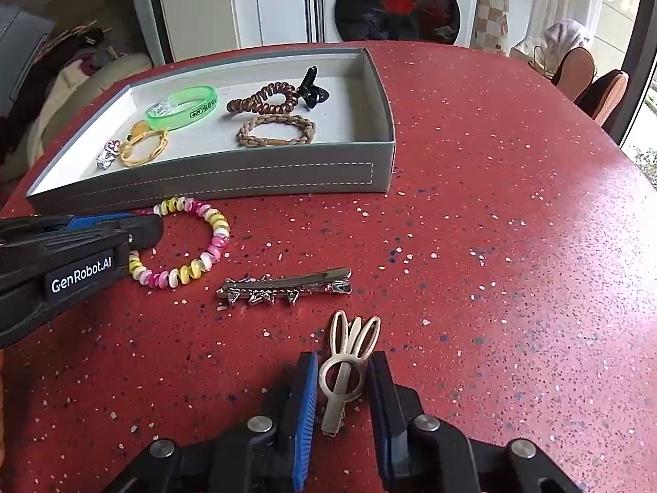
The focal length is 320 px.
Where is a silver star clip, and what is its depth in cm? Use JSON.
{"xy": [286, 286], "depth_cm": 14.6}
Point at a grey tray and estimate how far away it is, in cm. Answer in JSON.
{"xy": [223, 175], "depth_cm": 17.3}
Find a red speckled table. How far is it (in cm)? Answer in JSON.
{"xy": [506, 238], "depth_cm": 17.0}
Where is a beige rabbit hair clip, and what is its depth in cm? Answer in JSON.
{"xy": [346, 370], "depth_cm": 12.3}
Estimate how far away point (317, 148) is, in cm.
16.0
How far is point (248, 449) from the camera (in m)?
0.065
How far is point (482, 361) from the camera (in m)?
0.131
